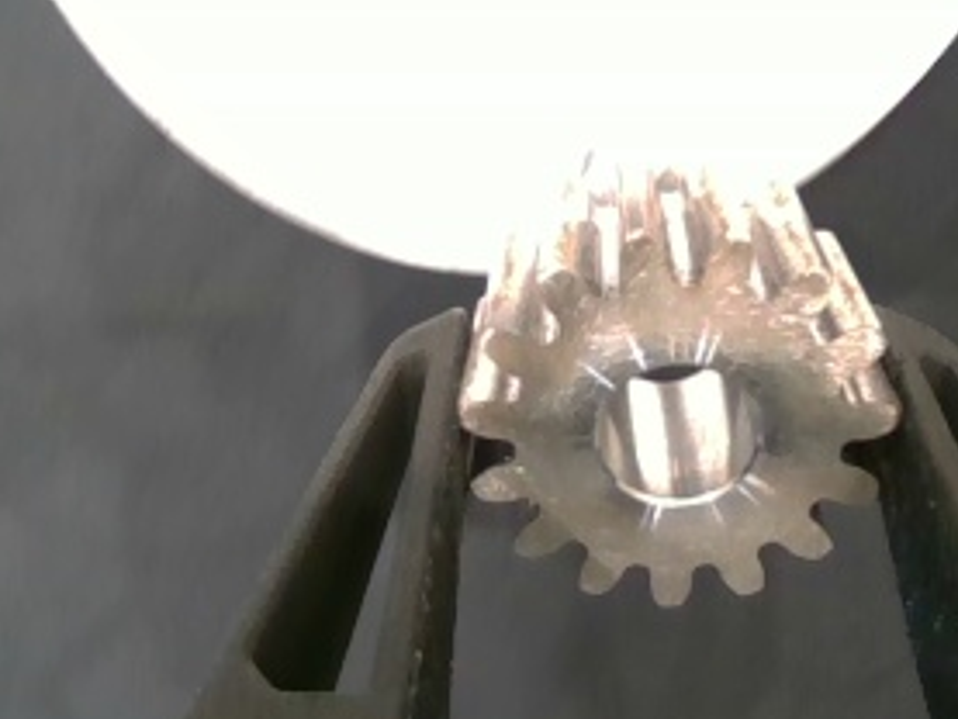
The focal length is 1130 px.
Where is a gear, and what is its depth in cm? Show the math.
Position in the image: (676, 381)
Endpoints: (471, 355), (894, 423)
Apparent size = √((894 − 471)² + (423 − 355)²) = 428 px
True size ≈ 4.0 cm
Depth = focal length × true size ÷ apparent size = 1130 × 4.0 ÷ 428 = 10.6 cm
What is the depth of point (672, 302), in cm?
10.0
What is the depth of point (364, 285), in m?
0.18
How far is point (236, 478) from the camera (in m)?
0.20
